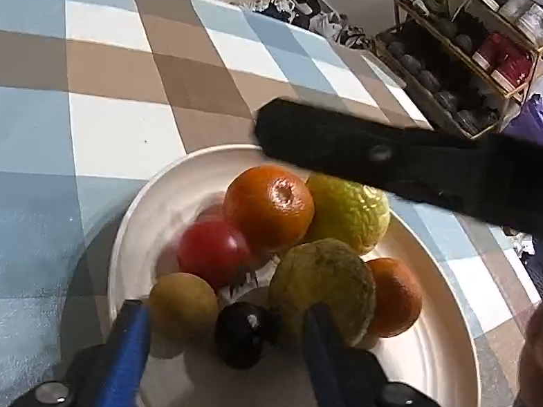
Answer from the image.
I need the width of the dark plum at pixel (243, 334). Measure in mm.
22mm

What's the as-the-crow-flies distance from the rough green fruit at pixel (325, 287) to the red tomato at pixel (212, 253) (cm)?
4.6cm

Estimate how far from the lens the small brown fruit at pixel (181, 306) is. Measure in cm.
15.1cm

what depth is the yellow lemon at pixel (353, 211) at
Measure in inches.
8.0in

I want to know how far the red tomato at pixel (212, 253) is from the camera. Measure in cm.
16.9cm

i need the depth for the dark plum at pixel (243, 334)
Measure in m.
0.154m

